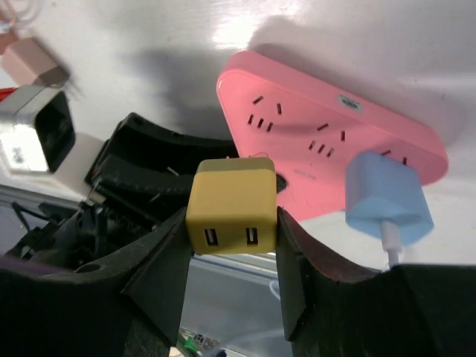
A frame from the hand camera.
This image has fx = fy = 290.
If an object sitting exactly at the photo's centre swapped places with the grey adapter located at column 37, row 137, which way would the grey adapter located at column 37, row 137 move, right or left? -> Right
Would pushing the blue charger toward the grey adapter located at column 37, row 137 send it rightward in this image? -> No
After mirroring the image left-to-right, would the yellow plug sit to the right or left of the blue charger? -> Right
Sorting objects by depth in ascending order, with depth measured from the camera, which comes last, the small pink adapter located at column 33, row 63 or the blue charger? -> The small pink adapter
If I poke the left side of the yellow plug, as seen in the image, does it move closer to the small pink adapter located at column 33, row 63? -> No
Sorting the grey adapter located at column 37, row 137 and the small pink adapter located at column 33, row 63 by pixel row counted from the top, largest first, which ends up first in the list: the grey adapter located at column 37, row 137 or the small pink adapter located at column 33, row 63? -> The grey adapter
